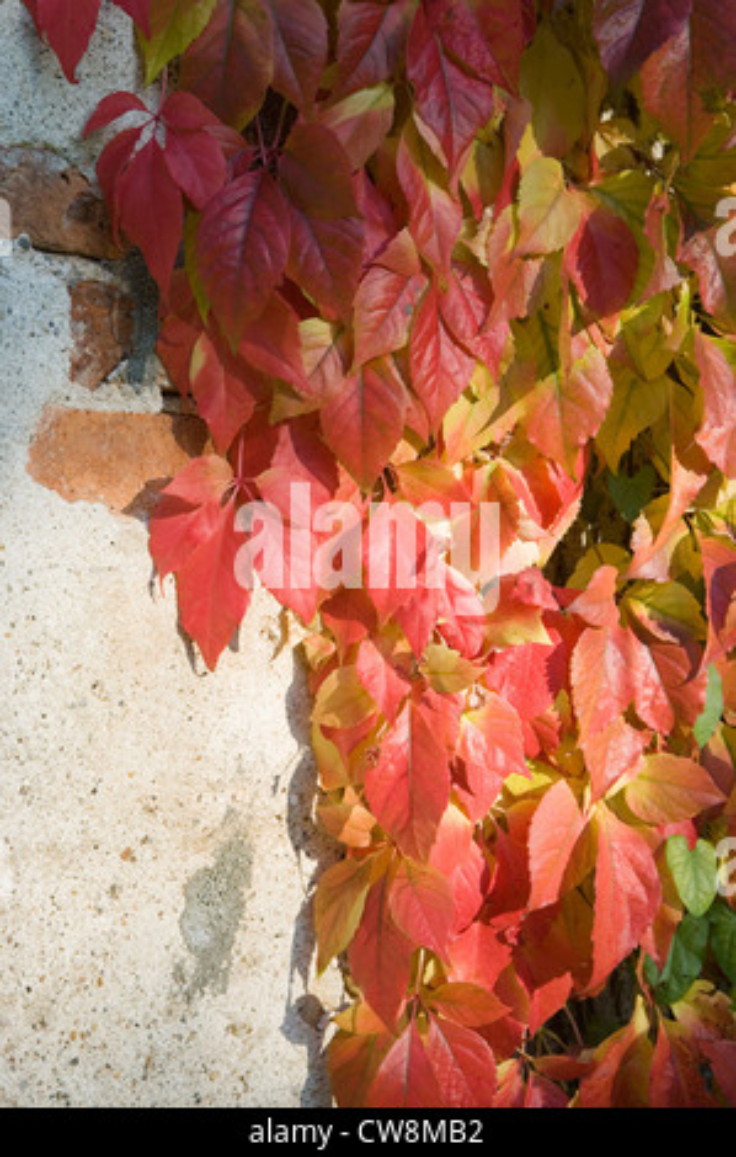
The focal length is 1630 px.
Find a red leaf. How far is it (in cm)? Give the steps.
Location: (323, 220)
Opposite edges: (308, 124), (336, 316)
Apparent size = √((336 - 308)² + (316 - 124)²) = 194 px
Real size ≈ 11.6 cm
Distance from the camera = focal length · real size / apparent size = 1630 · 11.6 / 194 = 97.5 cm
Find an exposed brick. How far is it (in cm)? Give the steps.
Location: (112, 456)
Opposite edges: (28, 461), (205, 451)
Apparent size = √((205 - 28)² + (461 - 451)²) = 177 px
Real size ≈ 11.4 cm
Distance from the camera = focal length · real size / apparent size = 1630 · 11.4 / 177 = 105.0 cm
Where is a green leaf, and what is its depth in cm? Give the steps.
Location: (547, 210)
Opposite edges: (545, 252), (550, 158)
Apparent size = √((550 - 545)² + (252 - 158)²) = 94 px
Real size ≈ 6.0 cm
Distance from the camera = focal length · real size / apparent size = 1630 · 6.0 / 94 = 104.0 cm
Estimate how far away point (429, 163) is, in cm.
101.5
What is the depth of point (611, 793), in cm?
118.2
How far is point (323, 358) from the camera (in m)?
1.022
